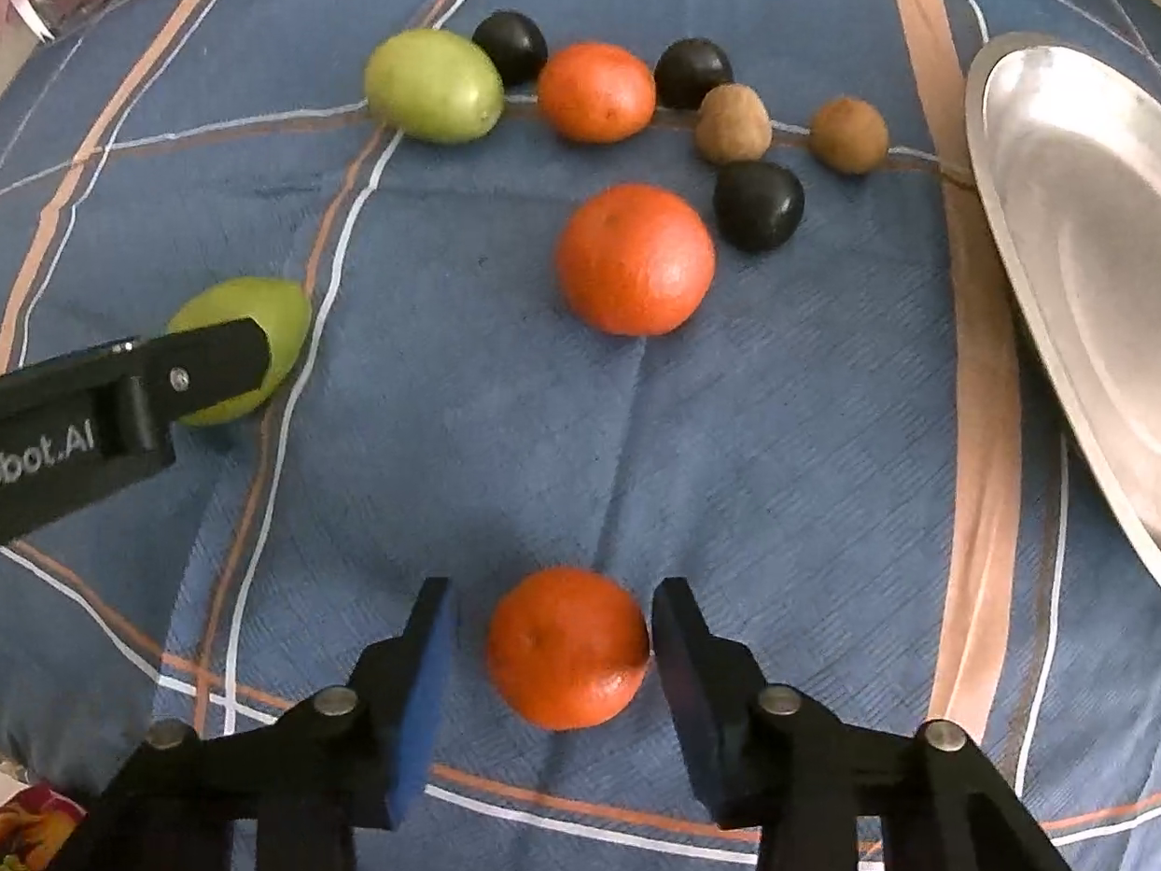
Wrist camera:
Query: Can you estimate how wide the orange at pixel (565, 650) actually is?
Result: The span of the orange at pixel (565, 650) from edge to edge is 33 mm.
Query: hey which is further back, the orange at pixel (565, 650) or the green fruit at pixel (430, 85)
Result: Between the orange at pixel (565, 650) and the green fruit at pixel (430, 85), the object deeper in the scene is the green fruit.
